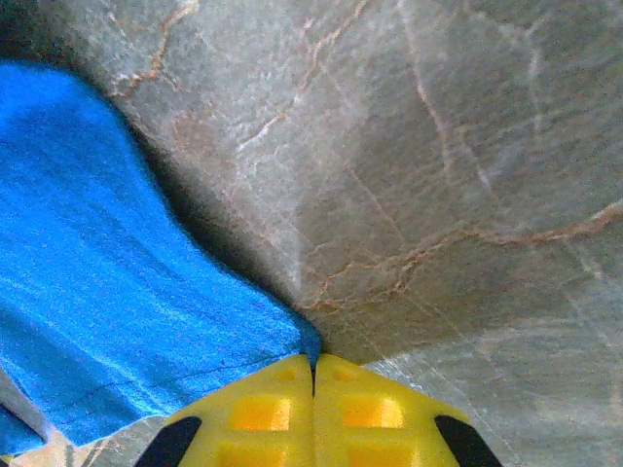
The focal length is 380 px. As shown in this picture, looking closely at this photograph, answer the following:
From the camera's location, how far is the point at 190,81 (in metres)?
0.061

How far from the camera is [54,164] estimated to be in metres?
0.083

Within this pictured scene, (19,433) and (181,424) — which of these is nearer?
(181,424)

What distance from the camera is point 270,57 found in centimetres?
5.4

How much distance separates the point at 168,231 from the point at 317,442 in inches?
2.00

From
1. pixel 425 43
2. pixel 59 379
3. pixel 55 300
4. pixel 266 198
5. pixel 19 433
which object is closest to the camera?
pixel 425 43

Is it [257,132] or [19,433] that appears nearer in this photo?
[257,132]

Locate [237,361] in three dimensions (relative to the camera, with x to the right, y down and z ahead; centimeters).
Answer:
(-2.2, 3.6, 10.5)

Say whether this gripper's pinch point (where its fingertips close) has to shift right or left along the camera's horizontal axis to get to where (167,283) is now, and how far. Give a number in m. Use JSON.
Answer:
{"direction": "left", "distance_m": 0.037}

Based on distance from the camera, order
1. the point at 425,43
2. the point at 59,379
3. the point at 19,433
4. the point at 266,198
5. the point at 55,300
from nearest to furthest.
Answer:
1. the point at 425,43
2. the point at 266,198
3. the point at 55,300
4. the point at 59,379
5. the point at 19,433

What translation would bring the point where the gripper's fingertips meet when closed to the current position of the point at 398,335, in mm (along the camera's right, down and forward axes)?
(16, -14, -17)

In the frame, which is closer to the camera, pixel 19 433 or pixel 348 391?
pixel 348 391

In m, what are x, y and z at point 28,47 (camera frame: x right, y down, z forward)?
(-0.053, -0.034, 0.070)

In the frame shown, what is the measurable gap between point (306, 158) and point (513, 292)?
4.0 cm

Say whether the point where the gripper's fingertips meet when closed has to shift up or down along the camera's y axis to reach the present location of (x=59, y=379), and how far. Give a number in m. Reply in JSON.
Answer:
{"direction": "down", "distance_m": 0.025}

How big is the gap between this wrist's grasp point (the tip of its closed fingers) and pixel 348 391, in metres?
0.023

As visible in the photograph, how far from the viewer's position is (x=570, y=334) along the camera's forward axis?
0.061m

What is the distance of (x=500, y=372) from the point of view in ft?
0.235

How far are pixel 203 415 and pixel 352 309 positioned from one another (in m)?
0.034

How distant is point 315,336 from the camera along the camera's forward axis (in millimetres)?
87

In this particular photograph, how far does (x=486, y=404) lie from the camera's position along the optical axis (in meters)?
0.079

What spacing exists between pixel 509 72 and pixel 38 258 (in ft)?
0.413

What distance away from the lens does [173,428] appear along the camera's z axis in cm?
6.0

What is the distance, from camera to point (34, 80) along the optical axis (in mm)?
69

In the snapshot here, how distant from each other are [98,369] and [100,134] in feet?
0.358

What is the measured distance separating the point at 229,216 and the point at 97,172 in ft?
0.101

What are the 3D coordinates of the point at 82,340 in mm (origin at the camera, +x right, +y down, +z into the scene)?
(-83, 39, 134)
